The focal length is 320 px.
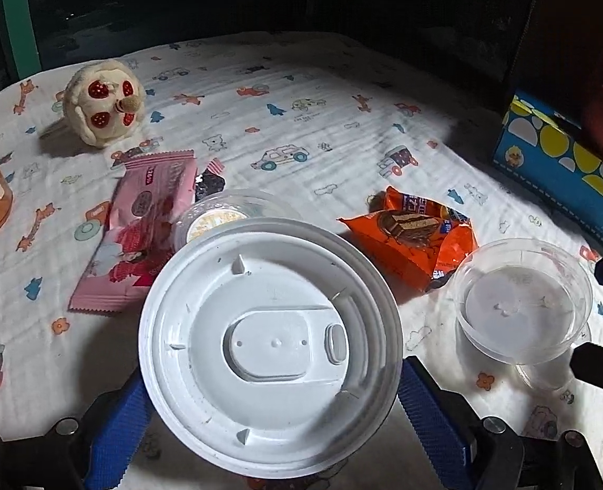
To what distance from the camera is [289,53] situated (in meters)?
0.49

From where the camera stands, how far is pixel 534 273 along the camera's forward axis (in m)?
0.18

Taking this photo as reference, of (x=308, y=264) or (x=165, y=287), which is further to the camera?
(x=308, y=264)

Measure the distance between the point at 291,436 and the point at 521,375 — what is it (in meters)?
0.16

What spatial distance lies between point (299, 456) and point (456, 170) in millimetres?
298

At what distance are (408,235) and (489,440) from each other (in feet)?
0.46

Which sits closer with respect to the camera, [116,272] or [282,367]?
[282,367]

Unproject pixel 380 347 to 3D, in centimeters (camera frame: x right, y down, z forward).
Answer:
(3.1, 3.9, 11.9)

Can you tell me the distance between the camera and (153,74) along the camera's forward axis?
0.40m

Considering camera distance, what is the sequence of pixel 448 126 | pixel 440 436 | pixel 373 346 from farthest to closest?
1. pixel 448 126
2. pixel 373 346
3. pixel 440 436

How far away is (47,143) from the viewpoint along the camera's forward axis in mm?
275

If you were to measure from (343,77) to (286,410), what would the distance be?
0.46 metres

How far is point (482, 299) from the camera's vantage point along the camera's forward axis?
185mm

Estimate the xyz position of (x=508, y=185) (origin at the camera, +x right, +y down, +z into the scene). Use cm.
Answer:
(22.6, -6.9, 29.8)

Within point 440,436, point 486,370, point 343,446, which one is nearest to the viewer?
point 440,436

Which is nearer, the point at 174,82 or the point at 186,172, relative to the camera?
the point at 186,172

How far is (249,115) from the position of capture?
32.4cm

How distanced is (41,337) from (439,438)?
0.672ft

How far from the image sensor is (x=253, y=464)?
0.282 ft

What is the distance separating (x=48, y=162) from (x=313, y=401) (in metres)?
0.34

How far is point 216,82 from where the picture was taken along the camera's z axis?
38.8 cm

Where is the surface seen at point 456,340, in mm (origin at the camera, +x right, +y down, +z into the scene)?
(94, 55, 172)

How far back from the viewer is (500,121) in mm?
433
